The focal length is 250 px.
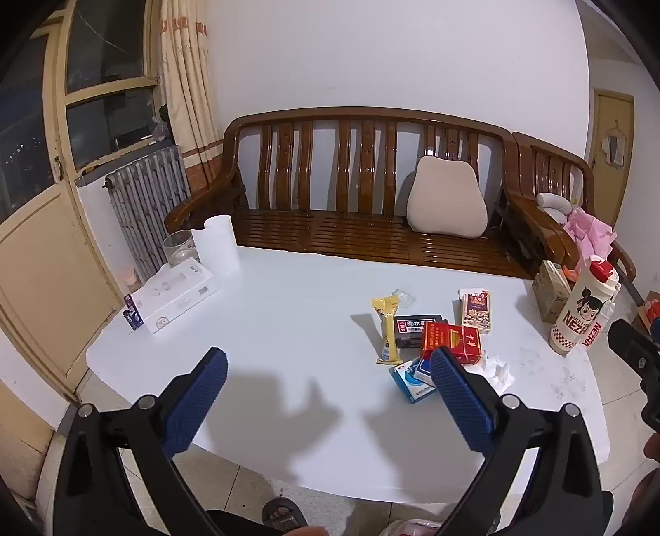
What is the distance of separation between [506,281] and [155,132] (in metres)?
1.784

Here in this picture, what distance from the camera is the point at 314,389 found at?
343 millimetres

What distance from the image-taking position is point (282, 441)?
0.279m

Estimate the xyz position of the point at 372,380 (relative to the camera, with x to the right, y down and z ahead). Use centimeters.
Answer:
(6.6, 15.3, 35.0)

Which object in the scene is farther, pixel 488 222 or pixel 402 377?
pixel 488 222

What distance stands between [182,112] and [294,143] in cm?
67.5

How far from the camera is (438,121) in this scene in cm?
103.1

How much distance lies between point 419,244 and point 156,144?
147.3 cm

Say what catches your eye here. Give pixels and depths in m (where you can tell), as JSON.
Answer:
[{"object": "dark window", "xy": [107, 83]}, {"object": "grey radiator", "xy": [144, 198], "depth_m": 0.913}]

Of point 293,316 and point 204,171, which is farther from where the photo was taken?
point 204,171

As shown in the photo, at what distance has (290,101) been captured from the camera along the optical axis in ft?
3.843

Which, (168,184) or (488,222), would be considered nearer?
(168,184)

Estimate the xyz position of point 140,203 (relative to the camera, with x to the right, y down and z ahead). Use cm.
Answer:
(-86.8, -34.1, 89.6)

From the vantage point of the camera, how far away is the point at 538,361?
12.74 inches

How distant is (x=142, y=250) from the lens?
3.225 ft

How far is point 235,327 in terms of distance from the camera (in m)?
0.438

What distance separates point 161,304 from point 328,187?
3.806ft

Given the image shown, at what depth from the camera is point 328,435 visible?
286 mm
